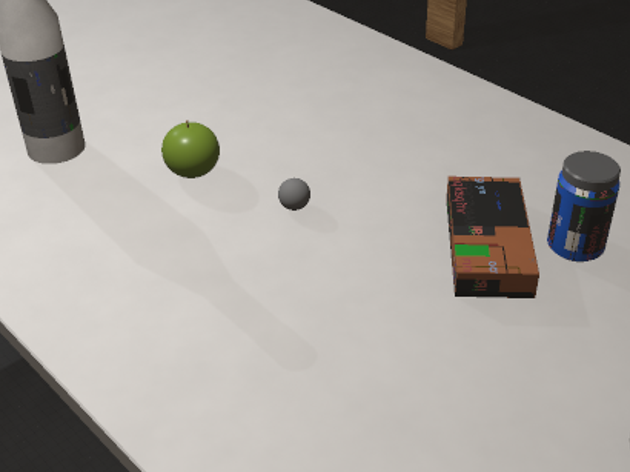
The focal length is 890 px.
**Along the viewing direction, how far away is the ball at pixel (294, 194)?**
Maybe 107.0 centimeters.

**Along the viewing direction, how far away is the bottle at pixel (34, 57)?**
Maybe 109.3 centimeters.

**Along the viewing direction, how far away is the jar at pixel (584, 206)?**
Maybe 95.4 centimeters.

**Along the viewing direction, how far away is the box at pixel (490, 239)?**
Maybe 98.7 centimeters.

